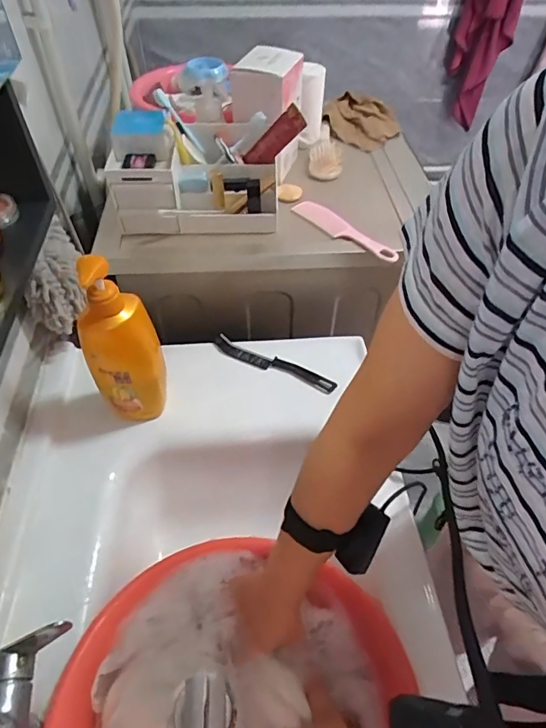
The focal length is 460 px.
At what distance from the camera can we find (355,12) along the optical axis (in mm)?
1603

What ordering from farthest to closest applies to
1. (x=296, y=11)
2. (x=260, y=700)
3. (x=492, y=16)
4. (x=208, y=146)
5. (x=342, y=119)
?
1. (x=492, y=16)
2. (x=296, y=11)
3. (x=342, y=119)
4. (x=208, y=146)
5. (x=260, y=700)

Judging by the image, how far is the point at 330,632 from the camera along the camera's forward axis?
1.792 ft

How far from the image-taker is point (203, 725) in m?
0.29

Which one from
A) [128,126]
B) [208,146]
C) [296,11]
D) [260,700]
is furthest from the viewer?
[296,11]

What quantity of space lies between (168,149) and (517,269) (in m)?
0.60

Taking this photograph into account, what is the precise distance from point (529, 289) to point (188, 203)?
0.62 meters

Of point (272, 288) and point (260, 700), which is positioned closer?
point (260, 700)

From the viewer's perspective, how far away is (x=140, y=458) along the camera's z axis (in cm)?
64.6

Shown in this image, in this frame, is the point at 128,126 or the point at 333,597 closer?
the point at 333,597

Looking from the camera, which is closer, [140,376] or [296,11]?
[140,376]

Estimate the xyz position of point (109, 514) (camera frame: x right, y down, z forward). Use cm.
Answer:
(-21.4, 19.7, 60.6)

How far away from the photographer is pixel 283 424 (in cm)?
69.8

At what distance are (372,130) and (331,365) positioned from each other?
22.51 inches

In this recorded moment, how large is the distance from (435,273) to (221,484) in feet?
1.64

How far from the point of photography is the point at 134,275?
739 mm

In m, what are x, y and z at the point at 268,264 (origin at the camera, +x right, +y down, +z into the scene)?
(-0.007, -0.163, 0.756)

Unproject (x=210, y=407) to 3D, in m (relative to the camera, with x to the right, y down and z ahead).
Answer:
(-0.095, 0.066, 0.702)

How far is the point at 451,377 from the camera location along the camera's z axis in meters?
0.35

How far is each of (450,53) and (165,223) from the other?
1.62 metres

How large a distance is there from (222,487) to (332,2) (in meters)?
1.63

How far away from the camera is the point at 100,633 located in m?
0.51

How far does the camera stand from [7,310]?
413mm
